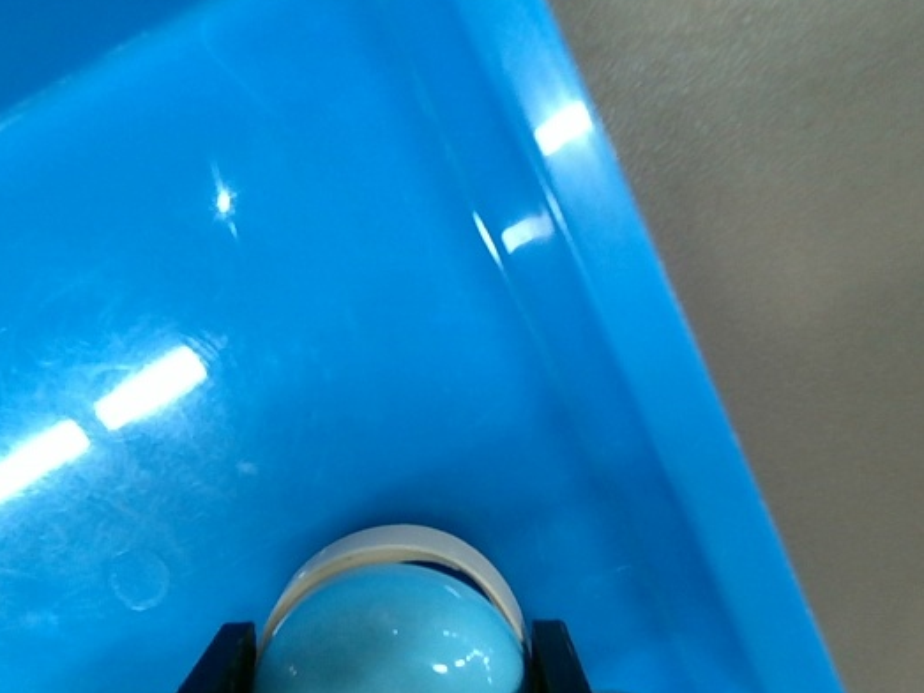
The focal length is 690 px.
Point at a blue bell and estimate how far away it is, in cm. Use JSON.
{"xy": [400, 653], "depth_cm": 12.5}
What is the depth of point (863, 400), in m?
0.16
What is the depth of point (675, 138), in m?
0.15
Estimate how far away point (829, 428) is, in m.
0.16
